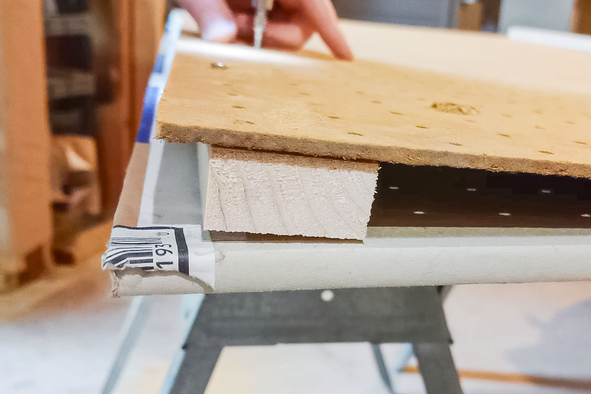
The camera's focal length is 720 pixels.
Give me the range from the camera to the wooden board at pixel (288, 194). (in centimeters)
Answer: 16.7cm
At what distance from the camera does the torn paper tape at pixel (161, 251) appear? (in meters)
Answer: 0.167m
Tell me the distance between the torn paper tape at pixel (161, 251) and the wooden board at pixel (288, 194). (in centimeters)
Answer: 3.2cm
